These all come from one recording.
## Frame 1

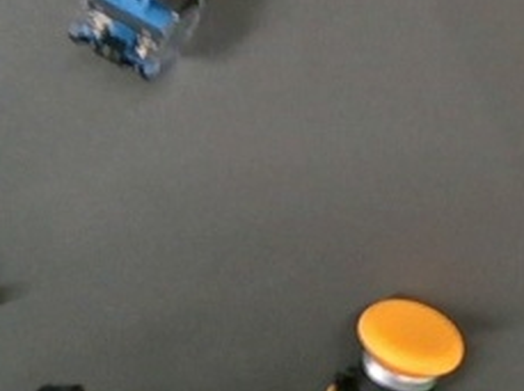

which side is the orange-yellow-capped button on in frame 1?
right
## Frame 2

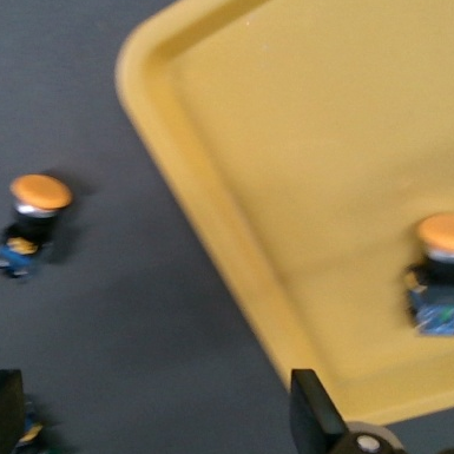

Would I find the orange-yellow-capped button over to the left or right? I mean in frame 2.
left
